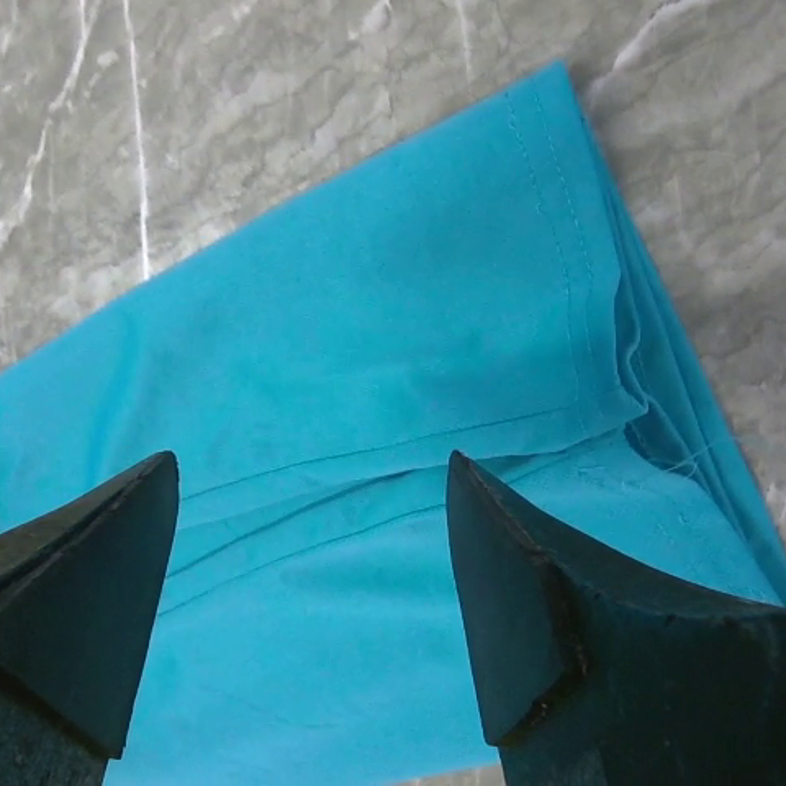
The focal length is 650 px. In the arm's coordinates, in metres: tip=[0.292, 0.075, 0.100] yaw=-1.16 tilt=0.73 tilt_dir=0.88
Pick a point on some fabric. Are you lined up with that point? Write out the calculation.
Fabric: pixel (459, 295)
Going straight down, the gripper lands at: (409, 389)
Error right in the picture ≈ 0.015 m
Error up in the picture ≈ 0.033 m
Picture right, in the arm's axes = (cos(yaw), sin(yaw)) = (cos(-1.16), sin(-1.16)) = (0.399, -0.917)
Picture up, in the arm's axes = (-sin(yaw), cos(yaw)) = (0.917, 0.399)
Move = error right × picture right + error up × picture up = 0.015 × (0.399, -0.917) + 0.033 × (0.917, 0.399) = (0.036, -0.001) m
Goal = tip + move = (0.292, 0.075) + (0.036, -0.001) = (0.328, 0.074) m
Distance to move = √(0.036² + (-0.001)²) = 0.036 m
Lined up (within 0.02 m)? 0.036 ≥ 0.02, so no
